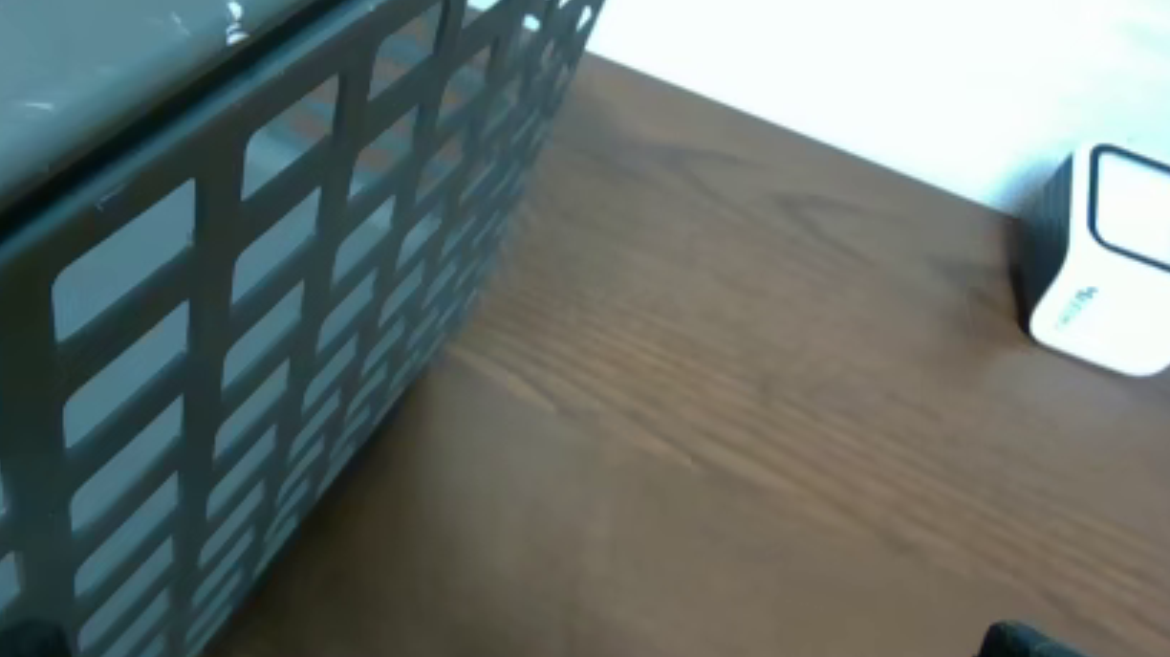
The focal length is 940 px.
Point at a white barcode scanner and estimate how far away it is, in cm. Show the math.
Pixel: (1116, 276)
Endpoints: (1115, 147), (1115, 368)
Size in pixels = 368 − 147 = 221 px
Real size ≈ 13.4 cm
Distance from the camera = focal length × real size ÷ size in pixels = 940 × 13.4 ÷ 221 = 57.0 cm
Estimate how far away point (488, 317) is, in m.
0.46
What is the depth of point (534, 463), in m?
0.40
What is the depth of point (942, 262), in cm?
59.0
